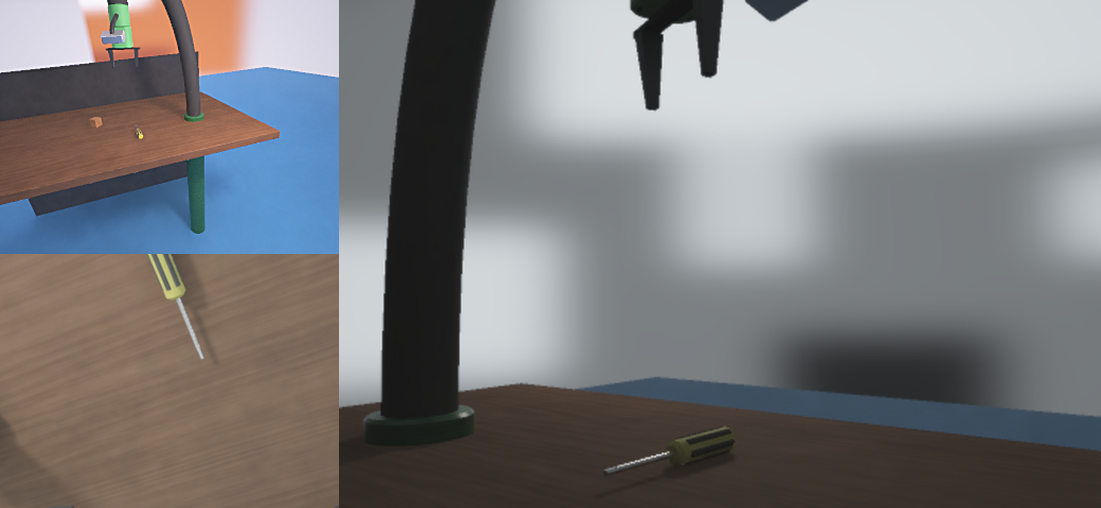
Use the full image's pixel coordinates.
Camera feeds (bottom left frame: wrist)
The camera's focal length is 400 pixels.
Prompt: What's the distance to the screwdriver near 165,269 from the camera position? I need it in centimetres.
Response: 32.2 cm.

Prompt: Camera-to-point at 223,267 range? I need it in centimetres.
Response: 33.8 cm.

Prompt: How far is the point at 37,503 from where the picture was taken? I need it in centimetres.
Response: 47.0 cm.

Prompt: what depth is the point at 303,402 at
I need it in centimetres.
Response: 39.9 cm.

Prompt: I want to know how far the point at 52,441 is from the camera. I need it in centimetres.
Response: 42.8 cm.

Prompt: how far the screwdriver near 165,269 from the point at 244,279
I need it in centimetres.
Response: 7.2 cm.

